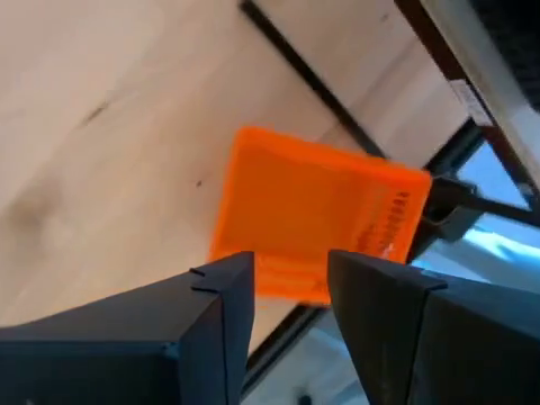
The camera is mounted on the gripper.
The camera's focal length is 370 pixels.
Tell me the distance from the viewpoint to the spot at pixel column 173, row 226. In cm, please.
30.0cm

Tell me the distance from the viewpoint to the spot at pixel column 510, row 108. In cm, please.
14.9cm

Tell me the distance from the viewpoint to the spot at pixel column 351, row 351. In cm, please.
9.1cm

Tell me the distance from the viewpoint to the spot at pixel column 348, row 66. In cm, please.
31.8cm

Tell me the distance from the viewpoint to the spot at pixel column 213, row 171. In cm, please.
29.9cm

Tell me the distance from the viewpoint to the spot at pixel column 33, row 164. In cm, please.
25.2cm

